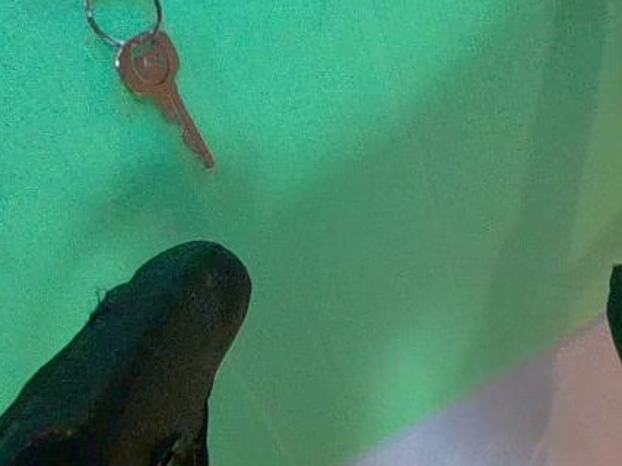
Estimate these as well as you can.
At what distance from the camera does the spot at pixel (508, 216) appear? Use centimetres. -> About 30.5 centimetres.
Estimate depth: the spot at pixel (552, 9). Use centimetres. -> About 24.9 centimetres.
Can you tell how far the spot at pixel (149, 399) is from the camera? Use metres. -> About 0.069 metres.
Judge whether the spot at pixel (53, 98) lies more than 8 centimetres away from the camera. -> Yes.
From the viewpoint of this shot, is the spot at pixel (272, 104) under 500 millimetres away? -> Yes.
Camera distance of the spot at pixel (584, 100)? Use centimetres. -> About 28.1 centimetres.
